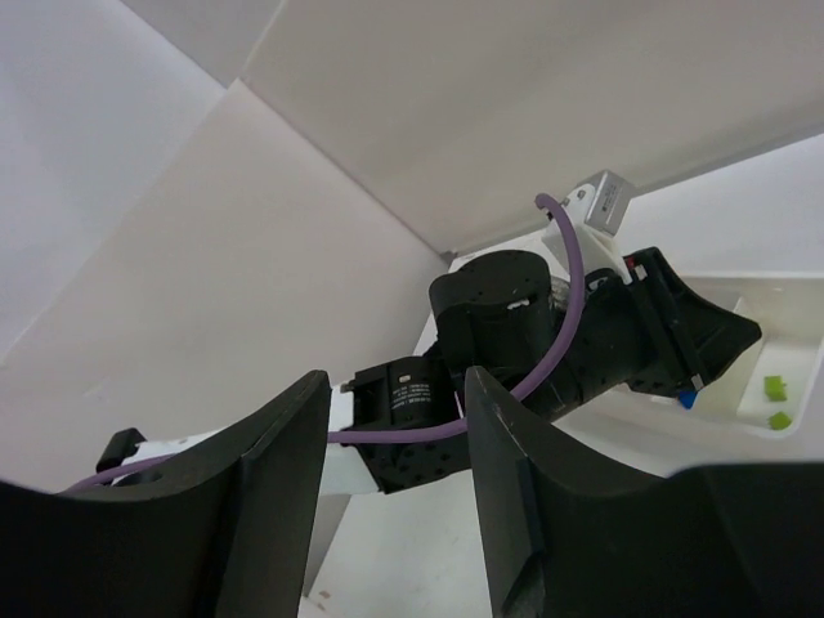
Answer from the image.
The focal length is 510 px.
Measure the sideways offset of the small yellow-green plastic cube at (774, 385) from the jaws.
It's 32.7cm right.
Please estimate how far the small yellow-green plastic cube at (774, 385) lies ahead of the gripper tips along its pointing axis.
15.6cm forward.
